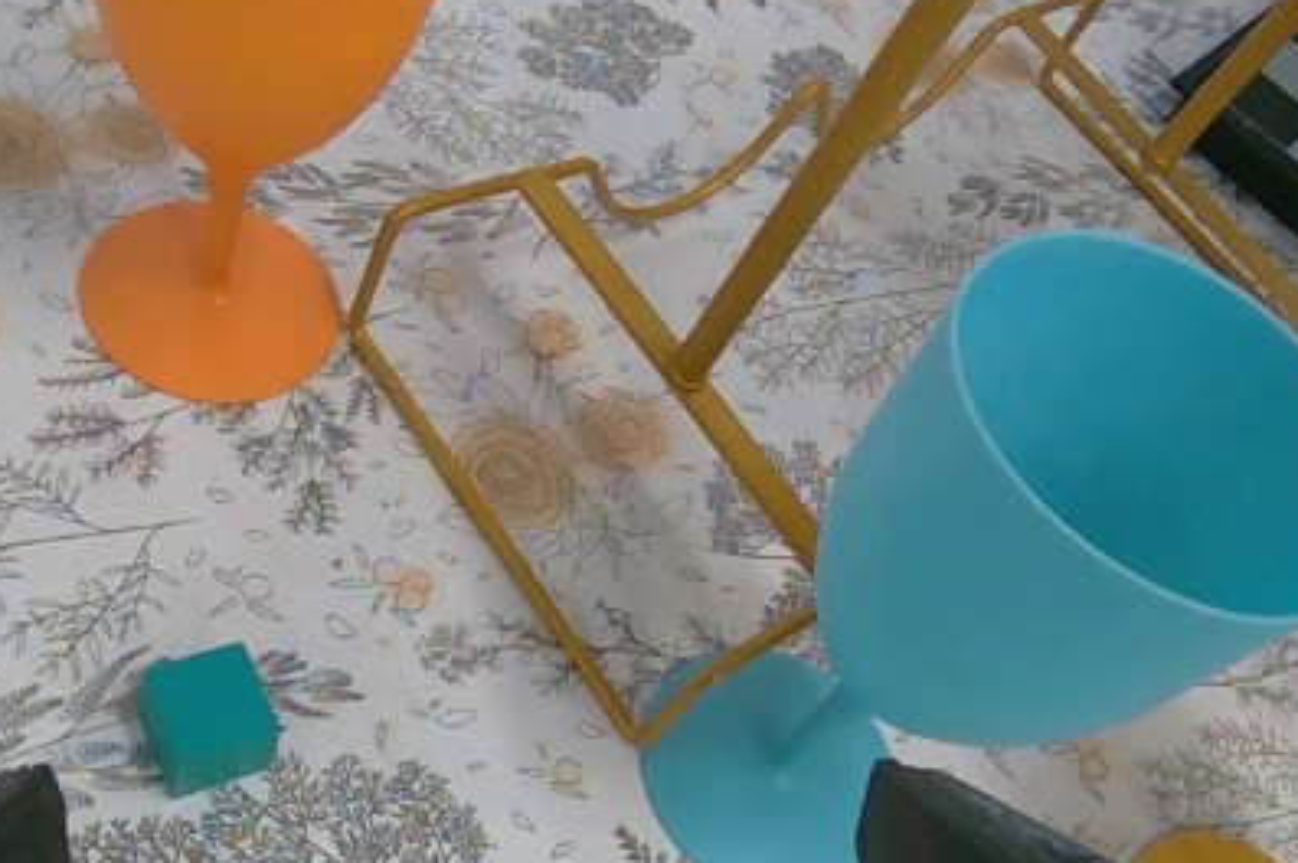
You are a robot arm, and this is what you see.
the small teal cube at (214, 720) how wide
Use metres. 0.028
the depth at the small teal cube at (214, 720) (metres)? 0.323
